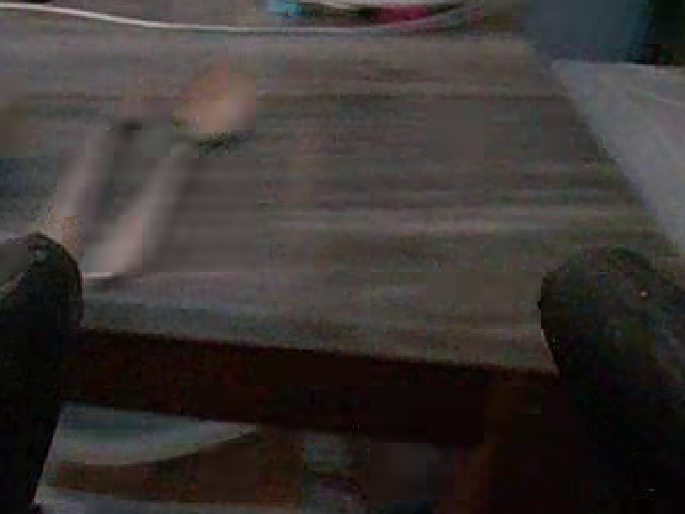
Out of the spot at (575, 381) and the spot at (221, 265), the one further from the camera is the spot at (221, 265).
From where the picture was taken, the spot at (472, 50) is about fifty-two centimetres away.
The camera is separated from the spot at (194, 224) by twenty-nine centimetres.
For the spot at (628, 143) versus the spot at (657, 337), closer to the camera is the spot at (657, 337).
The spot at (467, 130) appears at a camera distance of forty centimetres.
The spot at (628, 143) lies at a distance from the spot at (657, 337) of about thirty-five centimetres.
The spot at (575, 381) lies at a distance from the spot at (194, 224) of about twenty-two centimetres.
